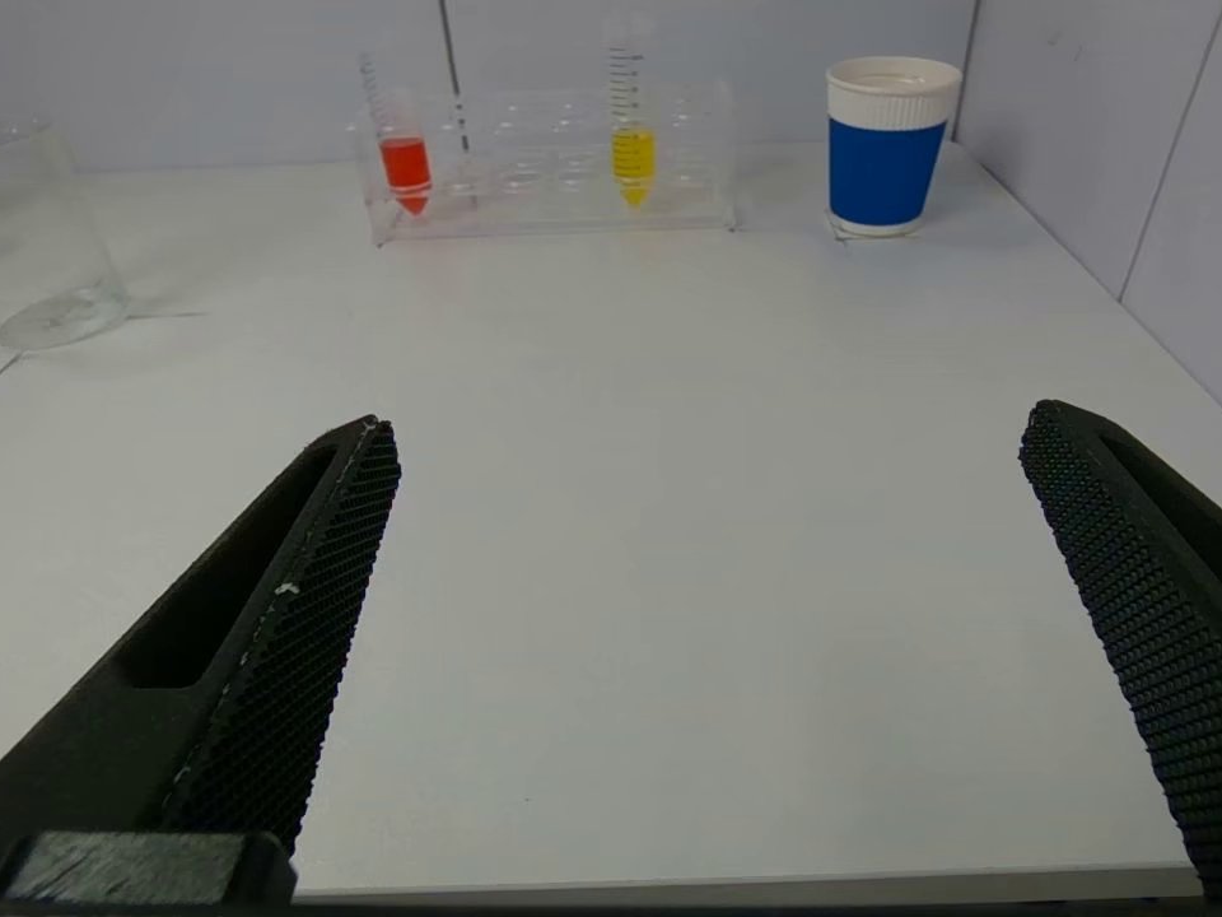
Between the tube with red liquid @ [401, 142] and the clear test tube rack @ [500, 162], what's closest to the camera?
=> The tube with red liquid.
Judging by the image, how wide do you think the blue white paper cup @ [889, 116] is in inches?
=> Around 2.5 inches.
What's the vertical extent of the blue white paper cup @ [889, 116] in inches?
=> Around 3.6 inches.
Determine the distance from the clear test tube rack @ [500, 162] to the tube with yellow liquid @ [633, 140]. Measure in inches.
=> Around 5.8 inches.
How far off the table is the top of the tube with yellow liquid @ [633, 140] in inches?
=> Around 4.3 inches.
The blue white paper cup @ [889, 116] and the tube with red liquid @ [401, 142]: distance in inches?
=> Around 11.7 inches.
